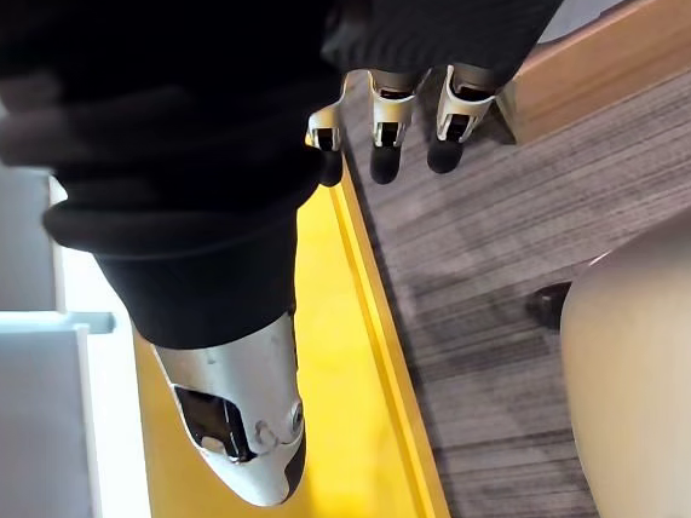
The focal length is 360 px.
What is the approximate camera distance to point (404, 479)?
0.406 meters

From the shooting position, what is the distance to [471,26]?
0.238 ft

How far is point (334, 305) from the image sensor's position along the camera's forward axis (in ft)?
1.542

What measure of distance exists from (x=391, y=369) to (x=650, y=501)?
0.316 m

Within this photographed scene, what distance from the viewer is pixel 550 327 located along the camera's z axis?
1.804 feet

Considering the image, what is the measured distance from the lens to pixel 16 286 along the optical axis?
0.808 metres

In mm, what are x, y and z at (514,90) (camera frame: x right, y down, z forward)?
(202, -202, 454)

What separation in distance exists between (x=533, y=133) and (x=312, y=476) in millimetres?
570

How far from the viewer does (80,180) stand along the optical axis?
4.6 cm

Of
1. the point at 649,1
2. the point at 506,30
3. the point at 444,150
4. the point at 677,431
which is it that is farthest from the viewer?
the point at 649,1

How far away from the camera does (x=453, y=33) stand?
7.3 cm

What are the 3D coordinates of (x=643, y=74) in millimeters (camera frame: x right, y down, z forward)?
(393, -244, 503)

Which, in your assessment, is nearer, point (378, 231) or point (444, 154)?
point (444, 154)

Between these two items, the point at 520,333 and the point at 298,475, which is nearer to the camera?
the point at 298,475

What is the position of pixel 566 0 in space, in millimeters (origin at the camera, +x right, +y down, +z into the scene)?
(204, -238, 349)

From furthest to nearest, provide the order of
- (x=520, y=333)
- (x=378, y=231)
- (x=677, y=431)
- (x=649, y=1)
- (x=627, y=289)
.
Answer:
(x=378, y=231), (x=520, y=333), (x=649, y=1), (x=627, y=289), (x=677, y=431)

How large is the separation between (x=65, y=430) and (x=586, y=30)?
3.744ft

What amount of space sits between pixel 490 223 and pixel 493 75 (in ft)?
1.666

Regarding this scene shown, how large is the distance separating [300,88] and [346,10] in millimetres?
15

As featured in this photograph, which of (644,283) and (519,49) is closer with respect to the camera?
(519,49)

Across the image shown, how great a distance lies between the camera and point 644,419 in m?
0.132

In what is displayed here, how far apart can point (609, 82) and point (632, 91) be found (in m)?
0.067

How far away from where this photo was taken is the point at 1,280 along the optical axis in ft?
2.582
